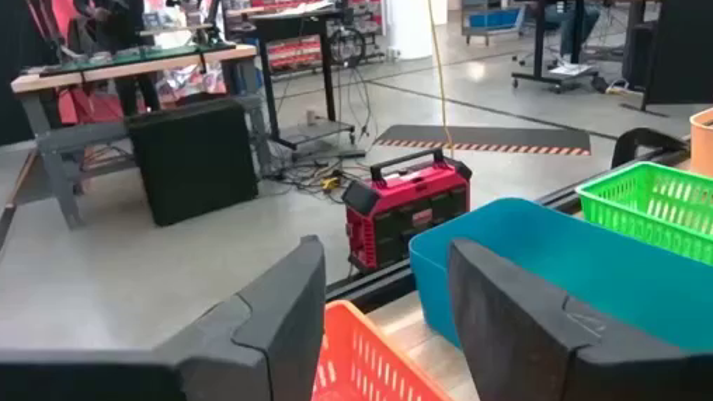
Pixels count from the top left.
**Looking at the picture, are the fingertips to the right or to the left of the blue basket @ x=681, y=299?**
left

**Looking at this image, if the gripper moves 9.8in forward, will the fingertips travel beyond the blue basket @ x=681, y=299?**
yes

**To get the blue basket @ x=681, y=299 over to the orange basket @ x=375, y=389, would it have to go right or left in the image?**
left

